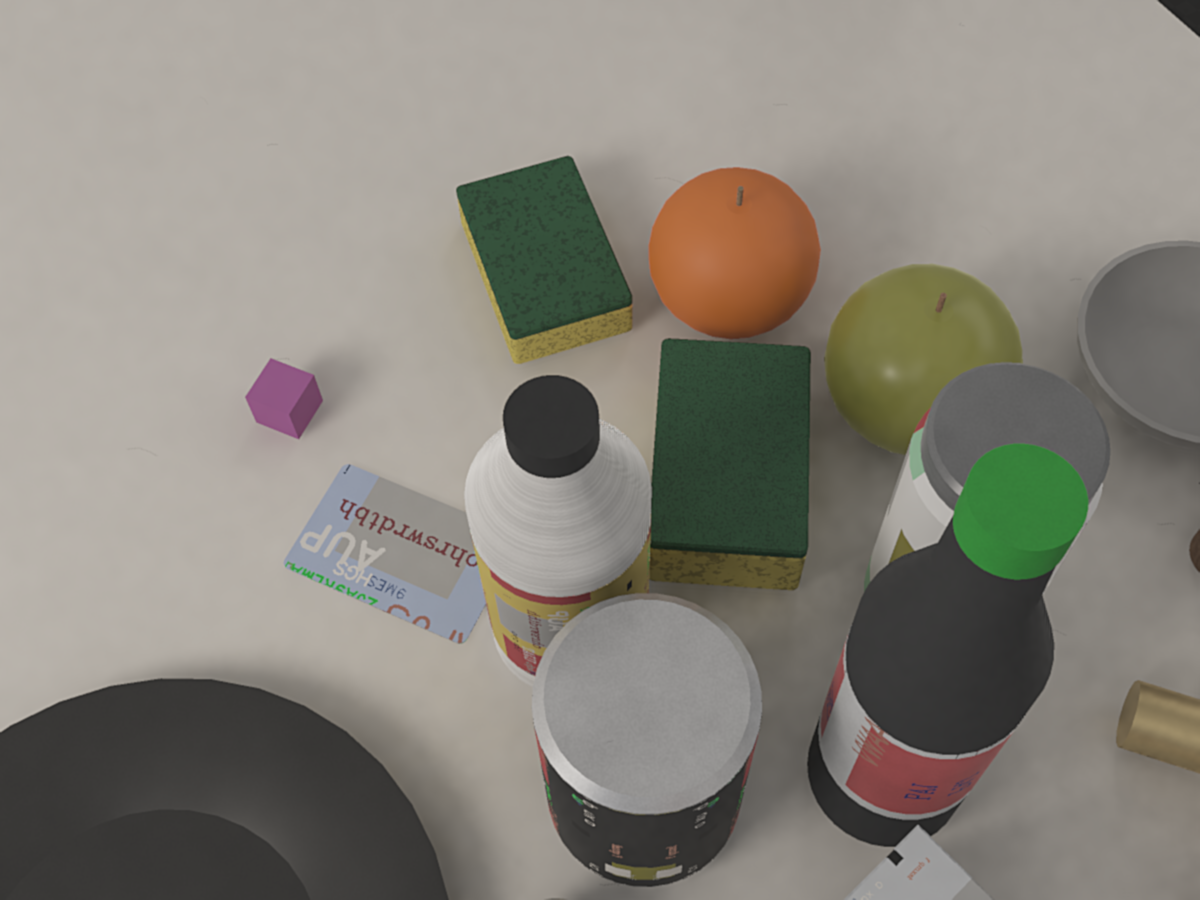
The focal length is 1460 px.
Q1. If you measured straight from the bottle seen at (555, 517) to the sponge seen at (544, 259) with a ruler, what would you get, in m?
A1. 0.213 m

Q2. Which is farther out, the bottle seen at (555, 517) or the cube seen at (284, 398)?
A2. the cube

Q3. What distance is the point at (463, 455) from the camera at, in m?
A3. 0.635 m

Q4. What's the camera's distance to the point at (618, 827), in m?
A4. 0.470 m

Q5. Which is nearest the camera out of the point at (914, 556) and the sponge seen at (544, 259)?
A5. the point at (914, 556)

